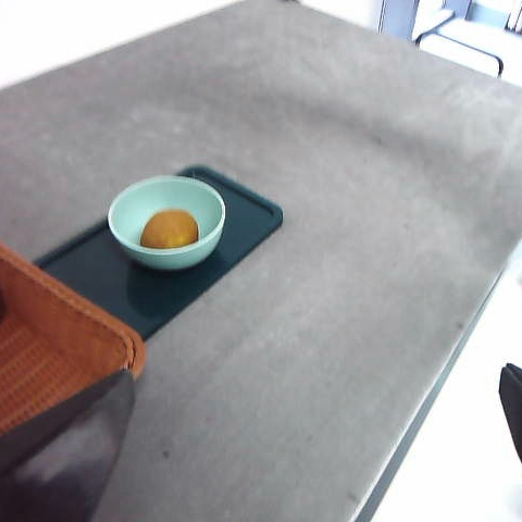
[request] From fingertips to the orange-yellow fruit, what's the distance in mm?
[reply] The gap between the jaw tips and the orange-yellow fruit is about 443 mm.
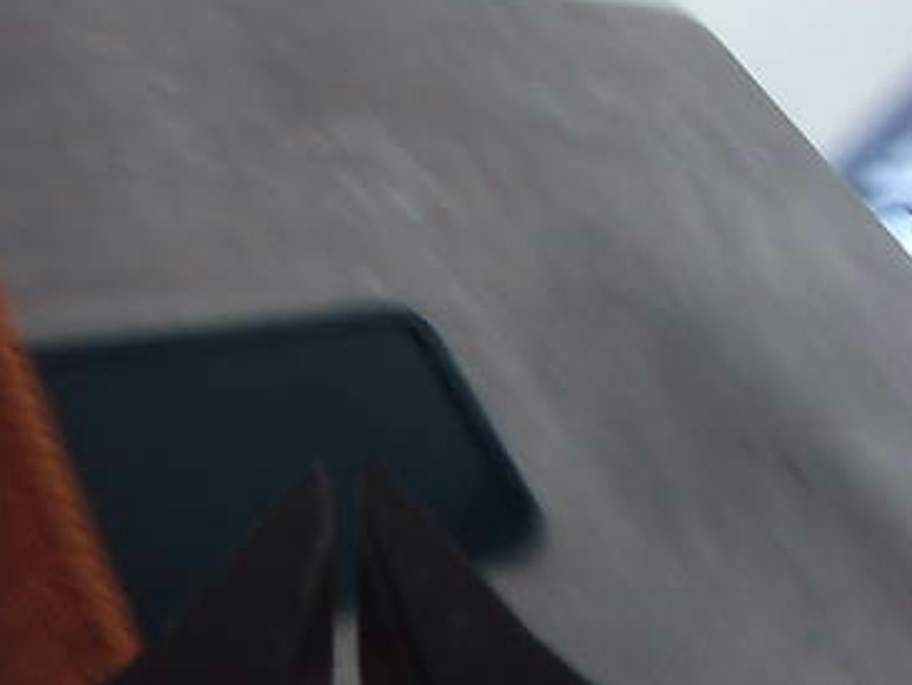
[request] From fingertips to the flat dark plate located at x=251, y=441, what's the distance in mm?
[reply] The gap between the jaw tips and the flat dark plate located at x=251, y=441 is about 446 mm.
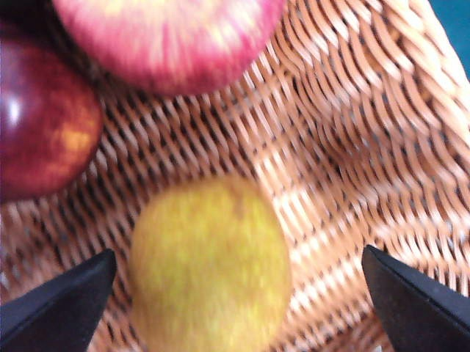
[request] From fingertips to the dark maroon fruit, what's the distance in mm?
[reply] The gap between the jaw tips and the dark maroon fruit is about 79 mm.
